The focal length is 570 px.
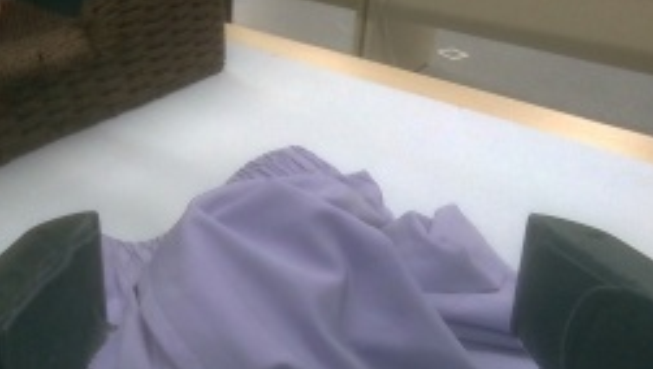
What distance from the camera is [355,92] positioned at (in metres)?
0.52

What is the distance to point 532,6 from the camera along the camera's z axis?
1546 mm

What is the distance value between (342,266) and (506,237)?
18.7 centimetres

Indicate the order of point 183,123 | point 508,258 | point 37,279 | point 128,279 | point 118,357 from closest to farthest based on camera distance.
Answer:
point 37,279 → point 118,357 → point 128,279 → point 508,258 → point 183,123

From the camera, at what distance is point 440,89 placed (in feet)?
1.94

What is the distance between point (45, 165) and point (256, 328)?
0.28 meters

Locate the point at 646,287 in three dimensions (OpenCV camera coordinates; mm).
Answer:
(38, 13, 73)

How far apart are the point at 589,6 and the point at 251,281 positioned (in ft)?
5.09

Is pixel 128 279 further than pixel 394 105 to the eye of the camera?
No

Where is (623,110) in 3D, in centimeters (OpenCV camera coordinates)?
(102.8, -25.7, 212.7)

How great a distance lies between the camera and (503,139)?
46.7cm

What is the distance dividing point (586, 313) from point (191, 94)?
45.5cm

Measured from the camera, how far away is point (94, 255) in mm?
86

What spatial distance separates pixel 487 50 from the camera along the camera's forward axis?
183.2 centimetres

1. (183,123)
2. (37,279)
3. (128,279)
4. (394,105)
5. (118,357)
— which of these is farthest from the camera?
(394,105)

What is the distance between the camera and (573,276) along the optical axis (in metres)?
0.08

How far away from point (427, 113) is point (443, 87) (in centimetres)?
11.3

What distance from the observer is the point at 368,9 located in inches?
65.97

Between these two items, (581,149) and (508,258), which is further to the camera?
(581,149)

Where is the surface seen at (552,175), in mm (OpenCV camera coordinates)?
(158, -6, 423)

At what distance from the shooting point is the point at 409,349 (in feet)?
0.65

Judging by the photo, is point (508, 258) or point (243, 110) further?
point (243, 110)

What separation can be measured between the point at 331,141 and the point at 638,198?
21.2 cm
